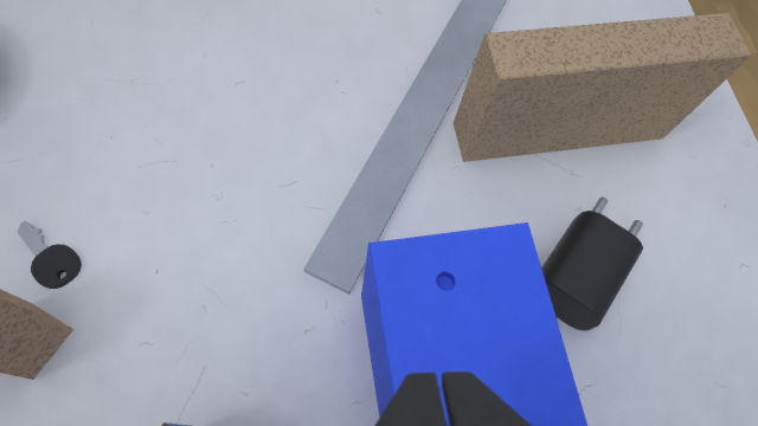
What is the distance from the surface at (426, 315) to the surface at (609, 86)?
around 14 centimeters
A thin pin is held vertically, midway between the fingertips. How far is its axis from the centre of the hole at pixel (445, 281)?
around 4 centimeters
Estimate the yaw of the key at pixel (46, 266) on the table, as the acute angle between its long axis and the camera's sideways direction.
around 47°
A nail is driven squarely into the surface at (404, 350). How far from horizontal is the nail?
around 90°
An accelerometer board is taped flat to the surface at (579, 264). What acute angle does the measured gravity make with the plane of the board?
around 88°
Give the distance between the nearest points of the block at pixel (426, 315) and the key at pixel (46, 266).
around 13 centimeters
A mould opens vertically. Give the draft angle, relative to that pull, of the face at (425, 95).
around 90°
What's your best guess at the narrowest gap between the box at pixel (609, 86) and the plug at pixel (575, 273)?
around 3 centimeters
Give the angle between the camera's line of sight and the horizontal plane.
around 66°
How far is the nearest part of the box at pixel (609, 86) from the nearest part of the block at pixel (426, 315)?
around 6 centimeters
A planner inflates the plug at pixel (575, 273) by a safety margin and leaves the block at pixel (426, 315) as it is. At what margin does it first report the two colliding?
around 2 centimeters
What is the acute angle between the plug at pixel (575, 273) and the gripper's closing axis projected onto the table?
around 51°
